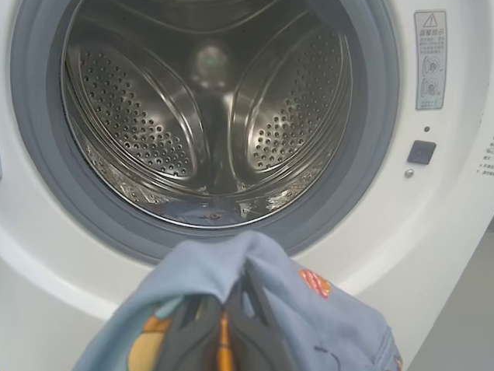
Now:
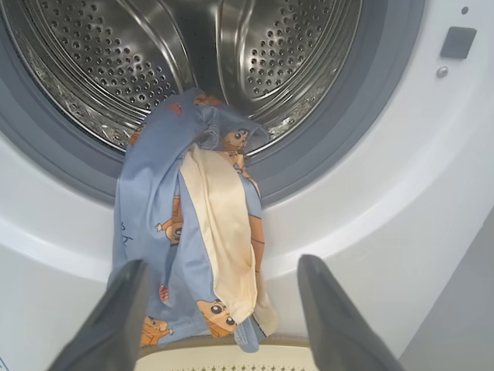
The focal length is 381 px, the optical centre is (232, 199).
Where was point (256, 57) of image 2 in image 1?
[263, 137]
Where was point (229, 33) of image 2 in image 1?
[240, 116]
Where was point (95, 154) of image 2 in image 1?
[114, 207]
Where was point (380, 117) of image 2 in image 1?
[358, 204]
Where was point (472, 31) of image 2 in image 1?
[433, 144]
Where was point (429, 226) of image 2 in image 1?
[400, 300]
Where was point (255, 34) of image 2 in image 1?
[264, 117]
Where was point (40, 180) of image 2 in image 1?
[71, 230]
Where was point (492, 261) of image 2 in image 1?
[471, 340]
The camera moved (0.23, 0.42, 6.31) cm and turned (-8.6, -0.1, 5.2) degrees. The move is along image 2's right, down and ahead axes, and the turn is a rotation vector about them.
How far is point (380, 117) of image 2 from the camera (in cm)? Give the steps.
In image 1: (358, 204)
Lens distortion: small
With the camera's turn undone = (358, 204) rotated by (8.6, 0.1, -5.2) degrees = (358, 135)
Shift in x = 358 - 380 = -22 px
Pixels from centre = 358 - 232 = 126 px
Depth = (focal length * move right - pixels from centre * move ahead) / shift = (381 * 0.23 - 126 * 6.31) / (-22) = (87.63 - 795.06) / (-22) = -707.43 / (-22) = 32.2 cm
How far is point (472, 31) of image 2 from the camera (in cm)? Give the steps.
In image 1: (433, 144)
Lens distortion: too large to triangulate
Depth ~ 27.2 cm
